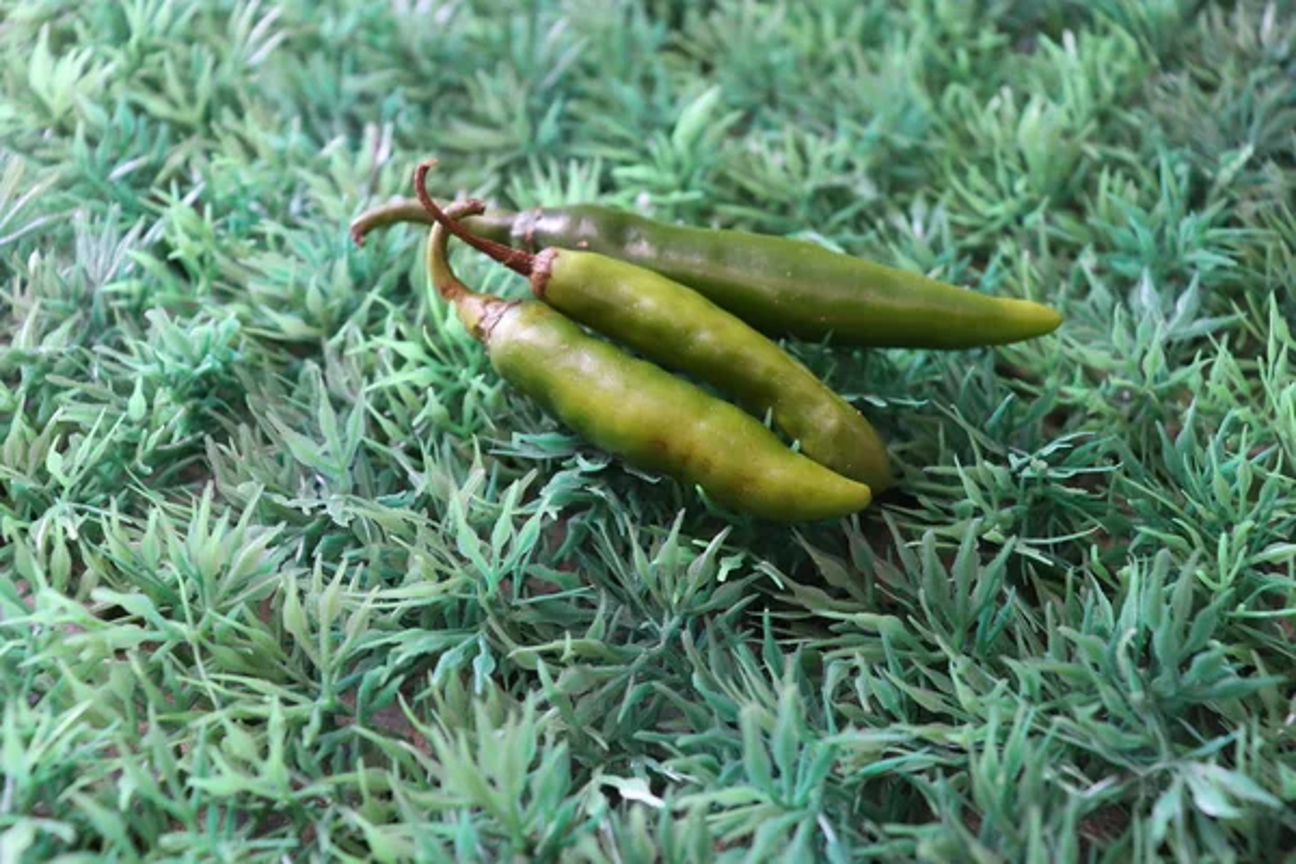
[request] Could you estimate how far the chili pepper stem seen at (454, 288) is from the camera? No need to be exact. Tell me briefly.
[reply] Estimated at 299 mm.
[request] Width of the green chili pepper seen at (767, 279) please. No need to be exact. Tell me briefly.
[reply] Roughly 16 mm.
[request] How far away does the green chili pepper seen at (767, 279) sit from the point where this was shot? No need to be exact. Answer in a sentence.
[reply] That's 297 mm.
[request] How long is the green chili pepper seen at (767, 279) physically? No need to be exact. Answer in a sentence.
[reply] It's about 121 mm long.
